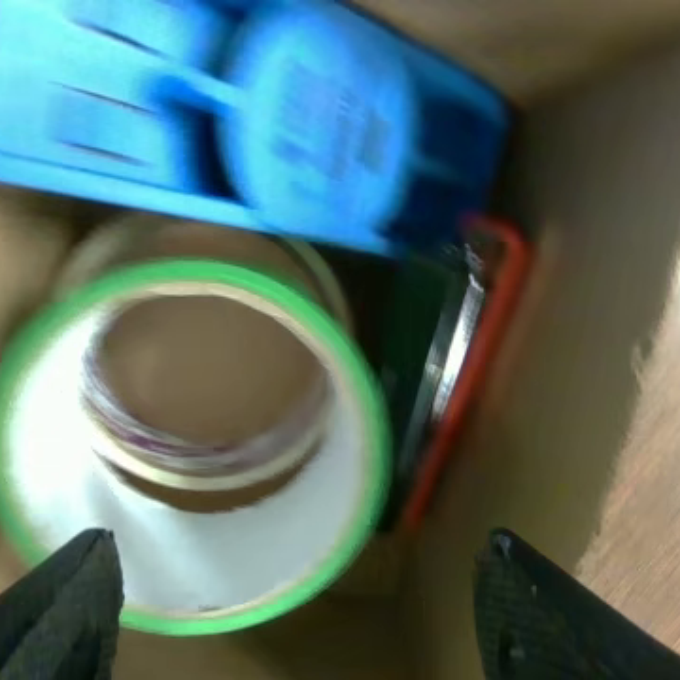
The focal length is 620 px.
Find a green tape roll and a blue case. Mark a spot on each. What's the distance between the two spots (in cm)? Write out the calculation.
Green tape roll: pixel (225, 567), depth ≈ 16.3 cm
Blue case: pixel (255, 114), depth ≈ 12.7 cm
Gap in the image plane ≈ 10.8 cm
Depth gap = 16.3 − 12.7 = 3.6 cm
Straight-line distance = √(gap in the image plane² + depth gap²) = √(10.8² + 3.6²) = 11.4 cm
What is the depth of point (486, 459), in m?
0.170
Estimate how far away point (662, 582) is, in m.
0.239
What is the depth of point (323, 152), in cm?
13.8
